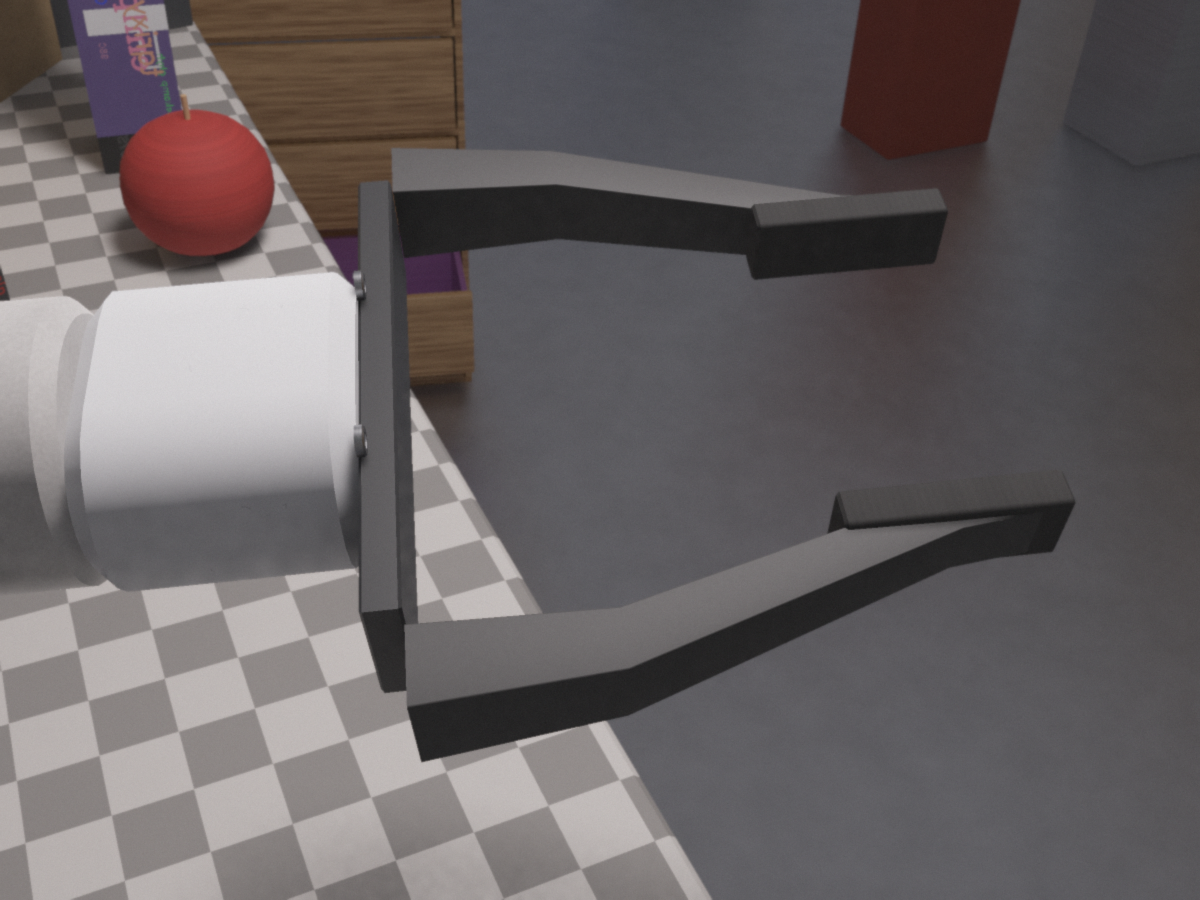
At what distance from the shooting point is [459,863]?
332 mm

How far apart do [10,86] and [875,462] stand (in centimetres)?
144.4

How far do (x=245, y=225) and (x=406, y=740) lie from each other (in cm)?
27.4

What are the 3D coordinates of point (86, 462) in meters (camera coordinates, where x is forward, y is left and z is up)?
(0.191, 0.076, -0.002)

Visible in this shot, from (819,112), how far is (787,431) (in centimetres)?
121.8

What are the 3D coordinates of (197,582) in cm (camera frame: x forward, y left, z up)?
(20.6, 6.4, -2.1)

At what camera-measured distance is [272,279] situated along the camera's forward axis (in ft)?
0.708

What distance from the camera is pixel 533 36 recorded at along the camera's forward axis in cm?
322.5

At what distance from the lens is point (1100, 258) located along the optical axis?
243.8 centimetres

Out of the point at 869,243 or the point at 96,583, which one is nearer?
the point at 96,583

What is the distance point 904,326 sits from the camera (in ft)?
7.294

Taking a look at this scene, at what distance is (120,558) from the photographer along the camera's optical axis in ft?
0.641

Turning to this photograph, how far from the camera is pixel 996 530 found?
0.197 metres

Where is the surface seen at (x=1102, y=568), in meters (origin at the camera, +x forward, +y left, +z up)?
(1.757, -0.682, -0.161)

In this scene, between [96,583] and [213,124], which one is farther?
[213,124]

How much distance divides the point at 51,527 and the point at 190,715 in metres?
0.187

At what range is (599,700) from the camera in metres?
0.183

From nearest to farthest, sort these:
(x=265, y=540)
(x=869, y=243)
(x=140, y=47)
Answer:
(x=265, y=540) < (x=869, y=243) < (x=140, y=47)

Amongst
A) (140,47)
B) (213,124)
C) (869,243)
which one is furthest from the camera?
(140,47)

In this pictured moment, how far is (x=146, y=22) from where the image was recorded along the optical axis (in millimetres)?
589

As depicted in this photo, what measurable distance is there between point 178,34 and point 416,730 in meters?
0.695

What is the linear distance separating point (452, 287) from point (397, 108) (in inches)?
12.15

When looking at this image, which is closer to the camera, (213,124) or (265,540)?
(265,540)
